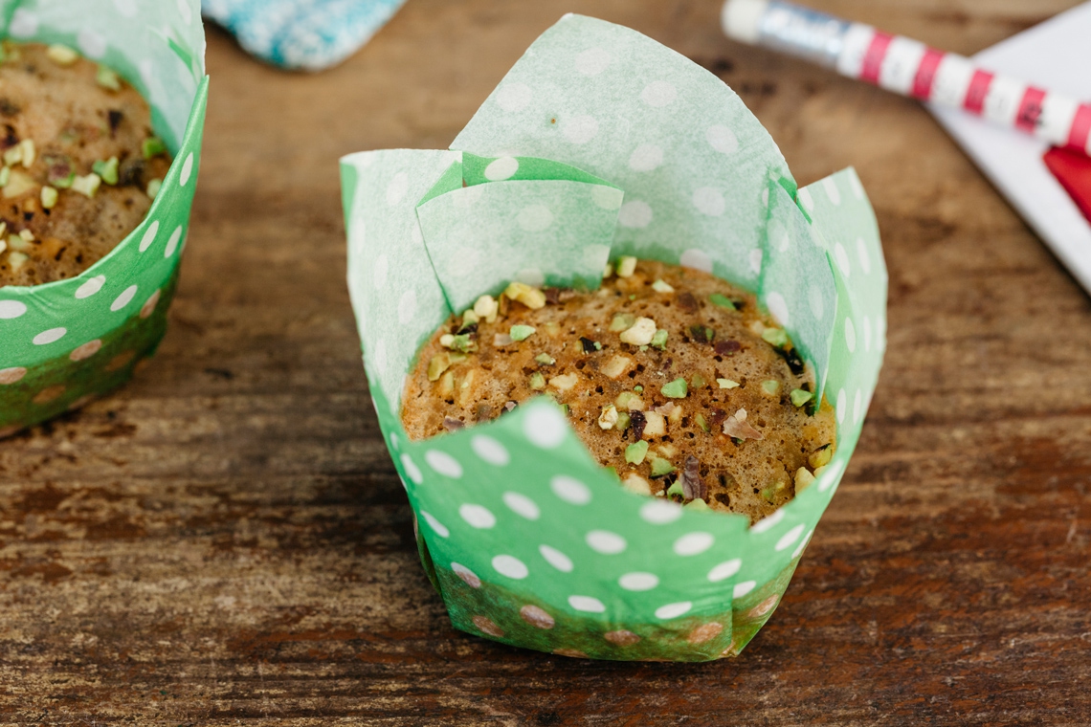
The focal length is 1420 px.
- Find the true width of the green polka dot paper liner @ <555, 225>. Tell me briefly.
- Best guess: 7.4 cm.
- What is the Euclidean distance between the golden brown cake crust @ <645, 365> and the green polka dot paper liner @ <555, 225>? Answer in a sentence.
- That's roughly 2.6 cm.
